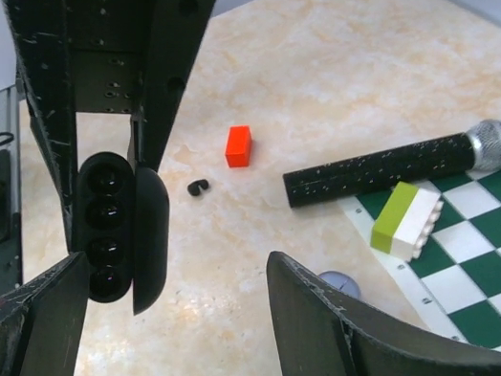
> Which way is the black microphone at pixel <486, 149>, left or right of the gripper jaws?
right
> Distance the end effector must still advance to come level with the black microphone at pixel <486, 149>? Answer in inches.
8.5
